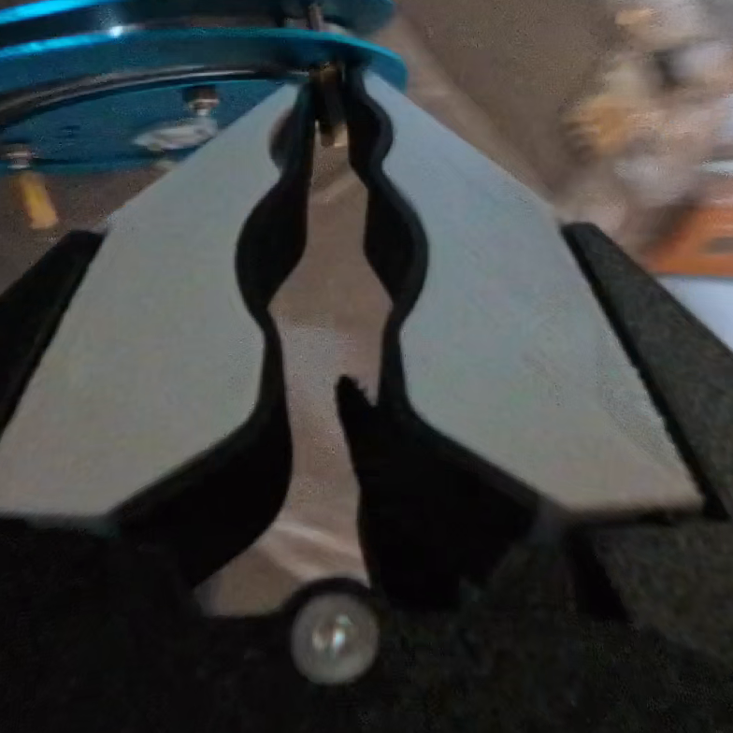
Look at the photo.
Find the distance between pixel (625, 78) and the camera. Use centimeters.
approx. 34 cm
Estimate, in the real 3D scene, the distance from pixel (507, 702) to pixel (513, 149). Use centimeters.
approx. 28 cm
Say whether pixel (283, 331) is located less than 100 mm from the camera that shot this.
no
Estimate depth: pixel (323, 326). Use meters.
approx. 0.27 m
